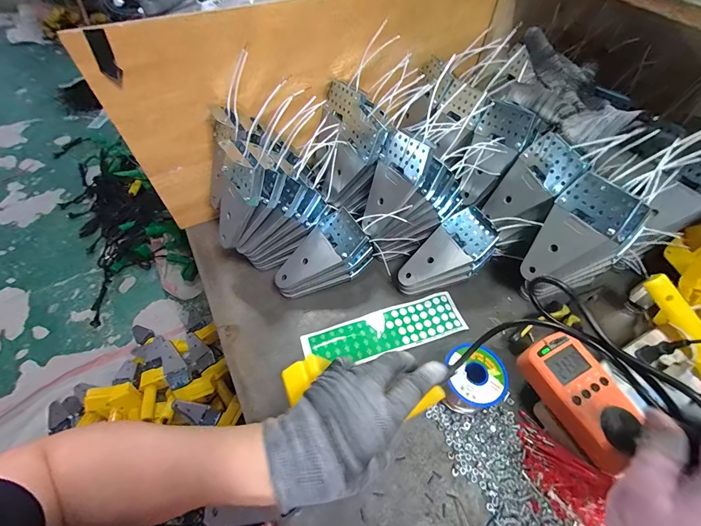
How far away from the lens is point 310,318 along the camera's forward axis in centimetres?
44.9

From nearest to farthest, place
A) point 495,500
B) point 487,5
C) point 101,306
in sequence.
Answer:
point 495,500 → point 487,5 → point 101,306

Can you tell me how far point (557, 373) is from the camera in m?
0.337

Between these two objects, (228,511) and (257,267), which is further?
(228,511)

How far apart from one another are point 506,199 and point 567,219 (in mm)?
79

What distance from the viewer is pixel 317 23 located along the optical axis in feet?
1.311

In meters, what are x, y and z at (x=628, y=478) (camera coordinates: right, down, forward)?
(0.194, 0.150, 0.223)

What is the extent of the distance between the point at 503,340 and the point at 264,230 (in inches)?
13.89

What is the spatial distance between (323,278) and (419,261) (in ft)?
0.443

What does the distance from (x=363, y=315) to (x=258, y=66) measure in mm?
350

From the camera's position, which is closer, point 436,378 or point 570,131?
point 436,378

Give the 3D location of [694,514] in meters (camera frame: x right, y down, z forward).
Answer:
(0.204, 0.149, 0.189)

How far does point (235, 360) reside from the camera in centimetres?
41.1

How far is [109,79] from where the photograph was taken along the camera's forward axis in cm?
34.8

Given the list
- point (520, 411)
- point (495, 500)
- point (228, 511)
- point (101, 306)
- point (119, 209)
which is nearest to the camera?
point (495, 500)

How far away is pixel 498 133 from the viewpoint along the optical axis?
16.87 inches

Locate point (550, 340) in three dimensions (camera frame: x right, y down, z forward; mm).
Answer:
(222, 86, 355)

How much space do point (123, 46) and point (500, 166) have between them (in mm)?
454

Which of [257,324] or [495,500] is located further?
[257,324]

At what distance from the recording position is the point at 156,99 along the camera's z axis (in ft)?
1.239

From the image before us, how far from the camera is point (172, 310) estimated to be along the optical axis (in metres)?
1.310

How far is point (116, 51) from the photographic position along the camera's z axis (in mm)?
326

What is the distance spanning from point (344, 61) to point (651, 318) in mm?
564
